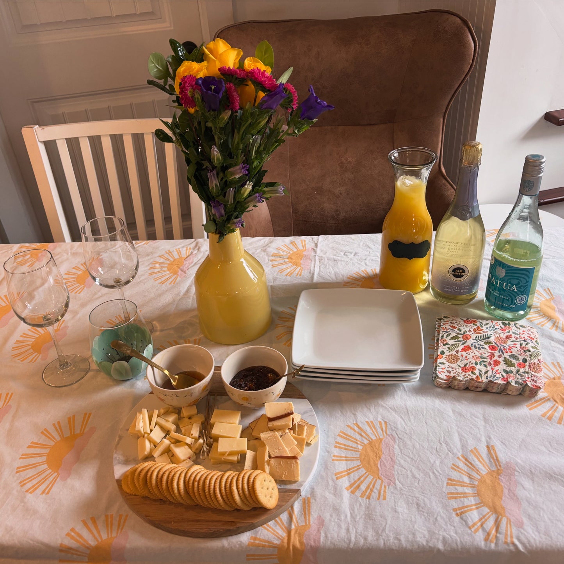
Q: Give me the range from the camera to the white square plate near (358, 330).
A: It's 1199 millimetres away.
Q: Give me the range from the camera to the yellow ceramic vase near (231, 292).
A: It's 1157 millimetres away.
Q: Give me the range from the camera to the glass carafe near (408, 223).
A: It's 1218 millimetres away.
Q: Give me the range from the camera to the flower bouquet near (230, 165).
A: It's 1035 millimetres away.
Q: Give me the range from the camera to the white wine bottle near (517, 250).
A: It's 1198 millimetres away.
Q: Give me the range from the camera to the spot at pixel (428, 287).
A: It's 1297 millimetres away.
